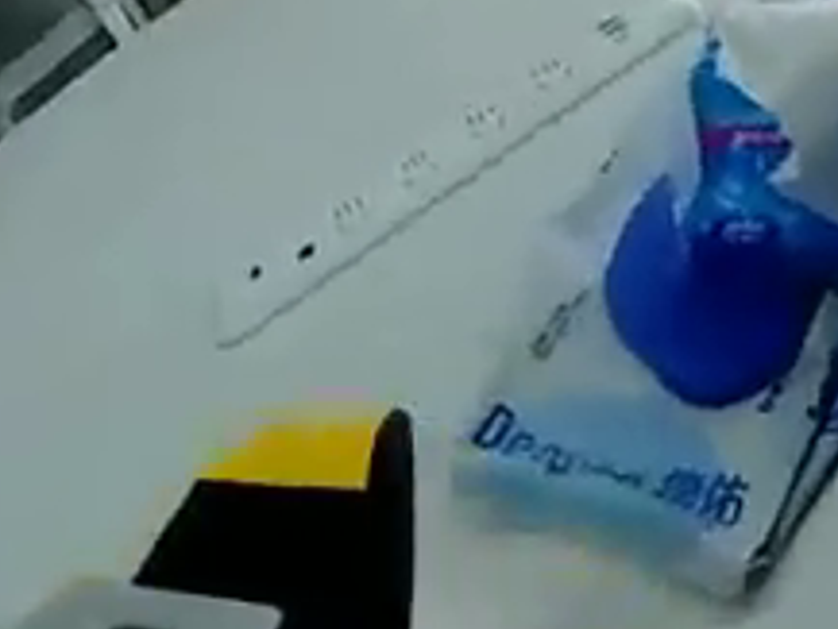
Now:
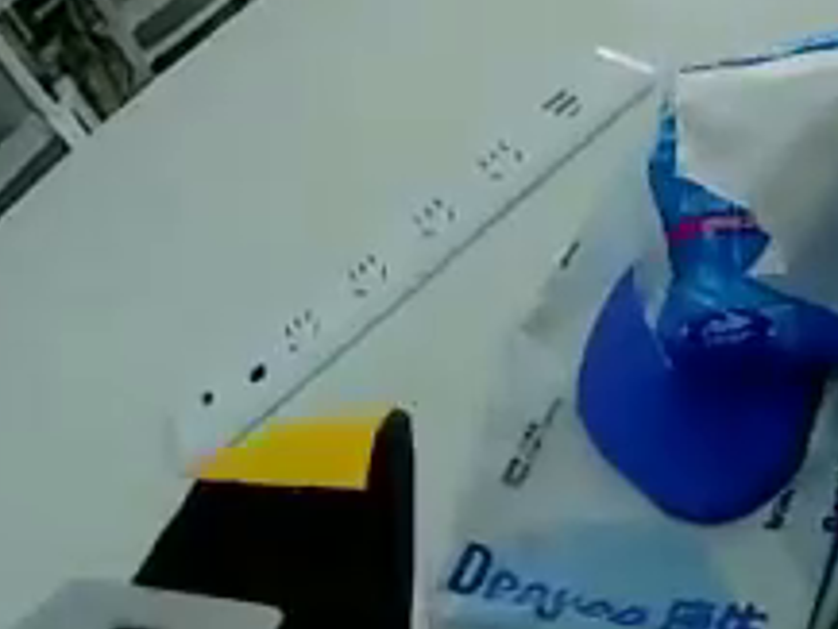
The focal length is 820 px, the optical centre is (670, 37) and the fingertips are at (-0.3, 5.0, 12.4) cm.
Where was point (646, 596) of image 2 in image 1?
[647, 462]
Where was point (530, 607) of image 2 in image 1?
[544, 465]
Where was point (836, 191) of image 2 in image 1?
out of view
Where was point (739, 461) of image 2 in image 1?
[740, 352]
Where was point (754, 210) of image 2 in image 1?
[781, 123]
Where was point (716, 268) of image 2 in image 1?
[740, 175]
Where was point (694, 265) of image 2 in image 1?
[721, 171]
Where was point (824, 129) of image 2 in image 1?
out of view
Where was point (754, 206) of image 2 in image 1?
[782, 120]
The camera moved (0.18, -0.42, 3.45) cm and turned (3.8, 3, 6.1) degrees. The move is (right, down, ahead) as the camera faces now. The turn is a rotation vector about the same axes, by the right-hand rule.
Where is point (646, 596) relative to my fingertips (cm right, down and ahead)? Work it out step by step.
Same point in image 1: (647, 462)
Lens distortion: too large to triangulate
Estimated depth ≈ 17.8 cm
Right of the camera ≈ -0.6 cm
Down from the camera ≈ 14.6 cm
Offset = (right, down, depth) − fingertips = (-0.6, 14.6, 17.8) − (-0.3, 5.0, 12.4) = (-0.3, 9.6, 5.4) cm
Is that point where the fingertips would close? no
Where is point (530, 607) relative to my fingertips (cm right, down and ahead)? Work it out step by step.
Same point in image 1: (544, 465)
Lens distortion: too large to triangulate
Estimated depth ≈ 17.9 cm
Right of the camera ≈ -3.8 cm
Down from the camera ≈ 15.3 cm
Offset = (right, down, depth) − fingertips = (-3.8, 15.3, 17.9) − (-0.3, 5.0, 12.4) = (-3.5, 10.3, 5.5) cm
Is that point where the fingertips would close? no
